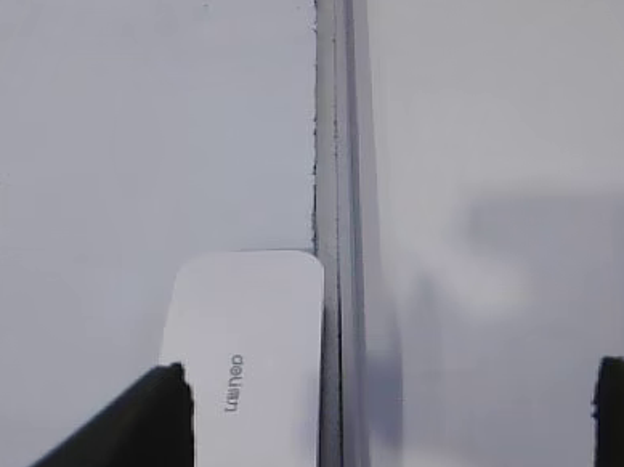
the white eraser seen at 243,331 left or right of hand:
Left.
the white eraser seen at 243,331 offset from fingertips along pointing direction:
6 inches.
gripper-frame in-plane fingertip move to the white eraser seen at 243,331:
Left by 2 inches / down by 3 inches.
